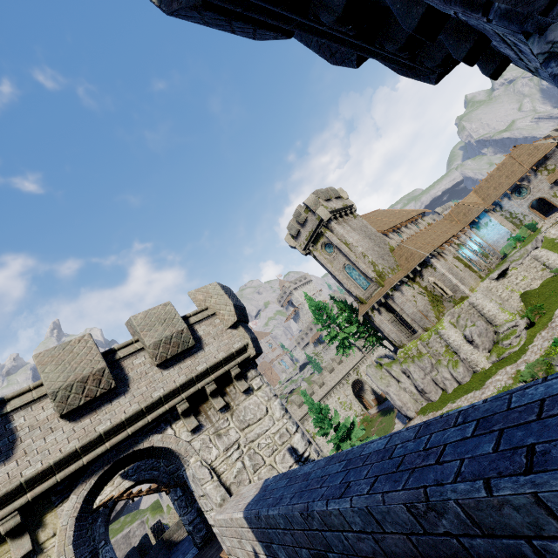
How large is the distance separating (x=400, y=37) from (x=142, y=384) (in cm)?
940

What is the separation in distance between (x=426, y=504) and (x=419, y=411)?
32.4 m

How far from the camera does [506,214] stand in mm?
38062

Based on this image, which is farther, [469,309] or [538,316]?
[469,309]

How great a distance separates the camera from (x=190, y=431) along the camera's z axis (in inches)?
325

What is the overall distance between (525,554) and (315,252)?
35007mm

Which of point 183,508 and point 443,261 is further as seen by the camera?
point 443,261

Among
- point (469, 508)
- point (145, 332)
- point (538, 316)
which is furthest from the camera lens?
point (538, 316)

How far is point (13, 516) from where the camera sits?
19.6 feet

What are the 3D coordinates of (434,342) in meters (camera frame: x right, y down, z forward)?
(15.92, 6.46, 28.53)

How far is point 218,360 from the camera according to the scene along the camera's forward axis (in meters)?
9.53

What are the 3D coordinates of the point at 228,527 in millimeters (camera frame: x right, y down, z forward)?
(-1121, 5566, 6238)

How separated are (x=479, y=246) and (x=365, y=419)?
33781 millimetres

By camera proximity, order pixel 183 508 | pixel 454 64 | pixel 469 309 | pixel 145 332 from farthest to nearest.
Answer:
pixel 469 309, pixel 183 508, pixel 145 332, pixel 454 64

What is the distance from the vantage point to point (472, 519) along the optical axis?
63.9 inches

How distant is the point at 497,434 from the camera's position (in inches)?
71.2

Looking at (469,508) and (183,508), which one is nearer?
(469,508)

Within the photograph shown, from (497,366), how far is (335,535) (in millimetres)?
28139

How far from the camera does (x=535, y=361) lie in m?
19.4

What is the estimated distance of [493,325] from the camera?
26.5 m

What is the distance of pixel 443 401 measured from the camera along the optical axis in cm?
2623

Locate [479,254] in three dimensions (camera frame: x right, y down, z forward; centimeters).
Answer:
(2539, -314, 3525)

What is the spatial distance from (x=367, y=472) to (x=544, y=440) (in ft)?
5.64
